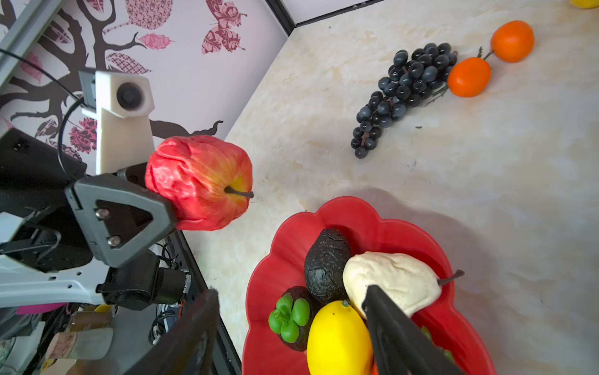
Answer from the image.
**Question:** Are my fingertips within 7.8 cm of the red scalloped fruit bowl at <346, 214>? True or false?
**Answer:** false

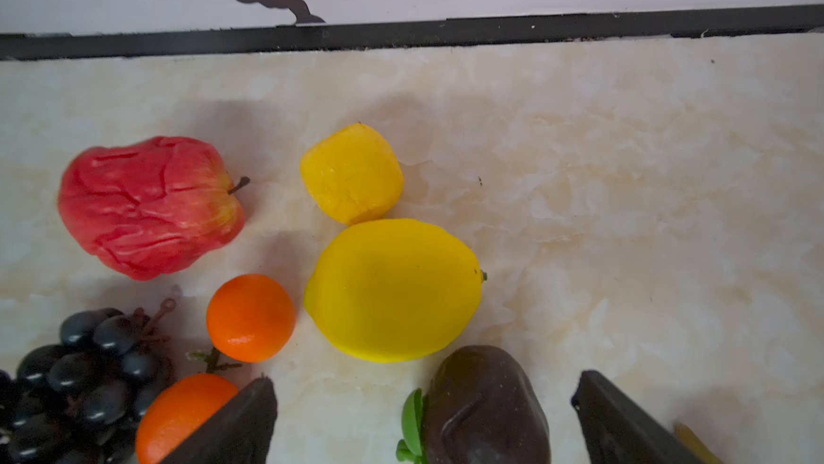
**Question:** Are my fingertips within 20 cm of the small yellow fruit at <351, 173>? True or false?
**Answer:** true

